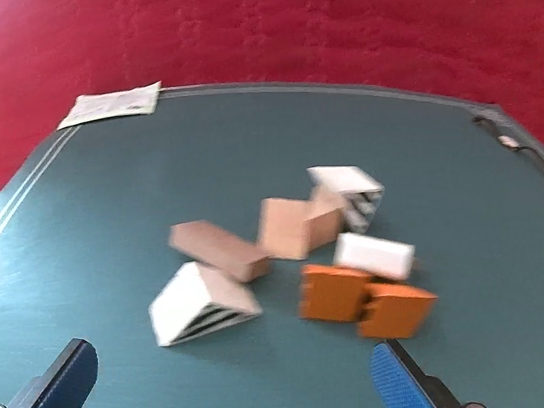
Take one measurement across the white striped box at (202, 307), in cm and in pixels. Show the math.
True size ≈ 3.9 cm
Endpoints: (187, 263), (211, 332)
Size in the image = √((211 − 187)² + (332 − 263)²) = 73 px
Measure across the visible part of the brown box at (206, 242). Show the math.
True size ≈ 6.8 cm
Endpoints: (172, 225), (266, 272)
Size in the image = √((266 − 172)² + (272 − 225)²) = 105 px
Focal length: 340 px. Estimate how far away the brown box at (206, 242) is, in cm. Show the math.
Depth = focal length × true size / size in the image = 340 × 6.8 / 105 = 22.0 cm
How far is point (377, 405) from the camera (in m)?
0.145
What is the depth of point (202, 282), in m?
0.172
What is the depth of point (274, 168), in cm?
30.0
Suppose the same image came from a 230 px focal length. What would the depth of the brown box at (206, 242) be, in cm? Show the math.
Depth = focal length × true size / size in the image = 230 × 6.8 / 105 = 14.9 cm
